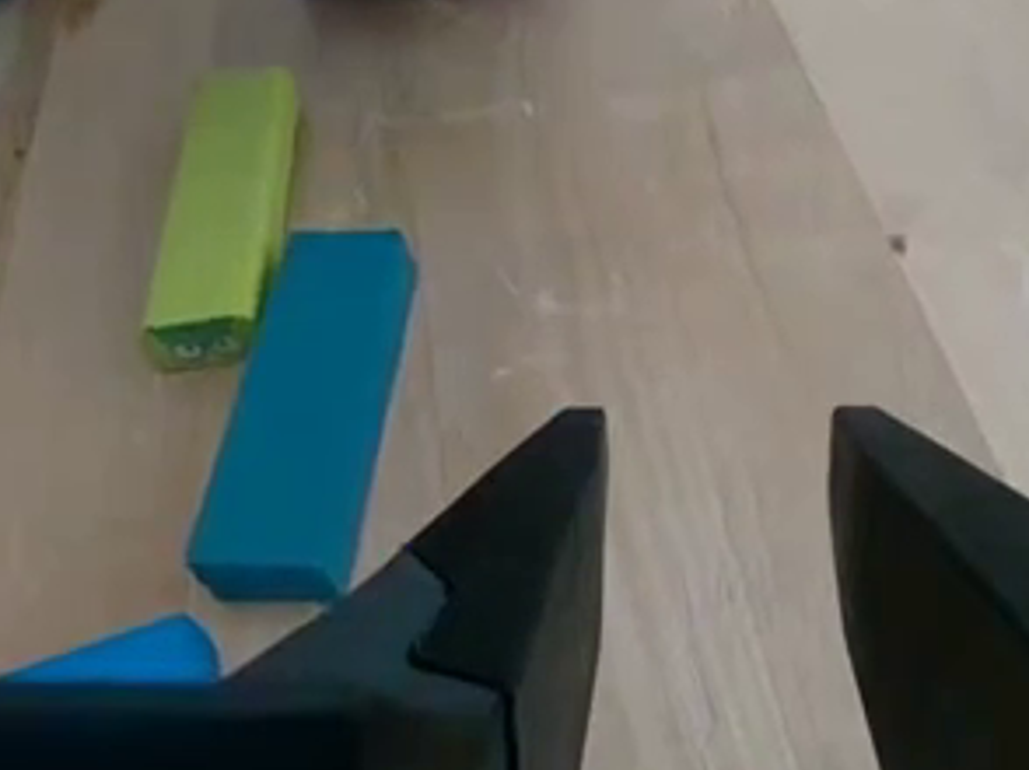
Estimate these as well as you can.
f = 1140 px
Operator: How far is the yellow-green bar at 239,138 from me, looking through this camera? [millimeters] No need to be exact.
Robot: 255
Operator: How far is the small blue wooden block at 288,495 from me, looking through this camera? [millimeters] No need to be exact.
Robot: 192
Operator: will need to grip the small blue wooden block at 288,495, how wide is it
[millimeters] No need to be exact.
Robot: 27
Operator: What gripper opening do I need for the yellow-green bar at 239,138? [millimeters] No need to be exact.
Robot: 25
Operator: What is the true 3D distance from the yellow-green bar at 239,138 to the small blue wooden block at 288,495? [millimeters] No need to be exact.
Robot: 96
